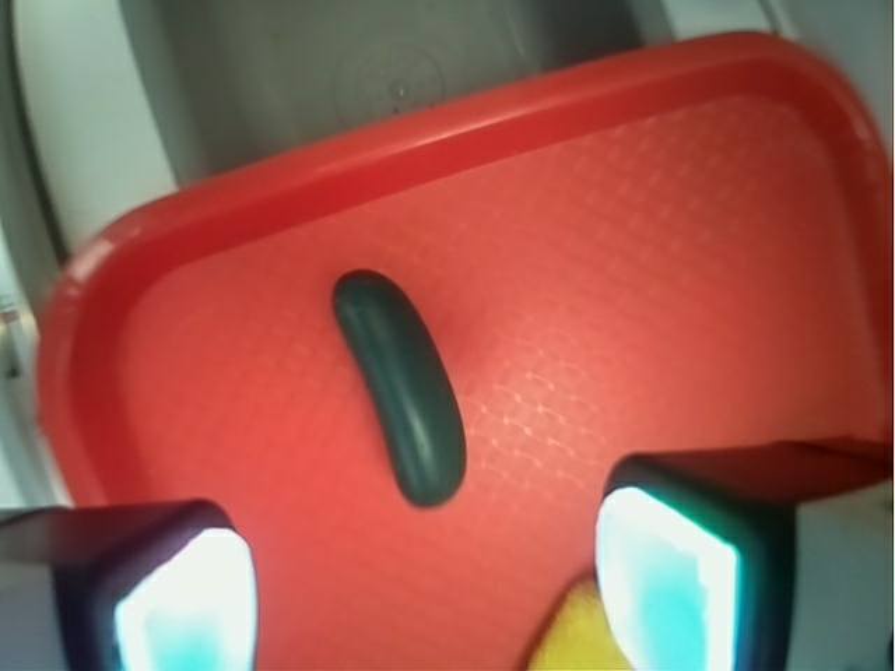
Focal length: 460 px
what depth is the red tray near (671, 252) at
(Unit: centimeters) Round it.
17 cm

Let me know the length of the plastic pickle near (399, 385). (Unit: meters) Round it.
0.08 m

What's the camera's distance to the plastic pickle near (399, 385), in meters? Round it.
0.14 m

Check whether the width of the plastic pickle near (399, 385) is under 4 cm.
yes

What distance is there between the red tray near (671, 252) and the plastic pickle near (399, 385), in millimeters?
113 mm

